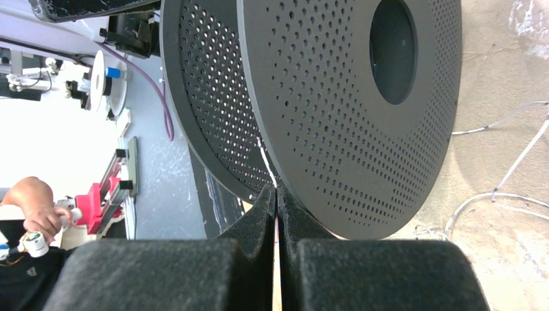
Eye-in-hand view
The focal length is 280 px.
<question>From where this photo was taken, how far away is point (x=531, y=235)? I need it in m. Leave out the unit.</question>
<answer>0.179</answer>
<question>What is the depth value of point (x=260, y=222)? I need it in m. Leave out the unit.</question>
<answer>0.092</answer>
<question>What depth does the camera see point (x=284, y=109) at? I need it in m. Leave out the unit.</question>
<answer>0.106</answer>
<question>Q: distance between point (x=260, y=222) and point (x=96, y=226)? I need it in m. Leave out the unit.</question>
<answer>1.169</answer>
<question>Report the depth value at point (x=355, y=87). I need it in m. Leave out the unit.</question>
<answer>0.129</answer>
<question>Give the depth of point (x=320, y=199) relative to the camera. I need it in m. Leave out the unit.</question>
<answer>0.124</answer>
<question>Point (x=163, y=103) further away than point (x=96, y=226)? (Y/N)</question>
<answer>N</answer>
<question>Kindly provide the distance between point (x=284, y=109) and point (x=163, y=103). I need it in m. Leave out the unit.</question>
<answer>0.598</answer>
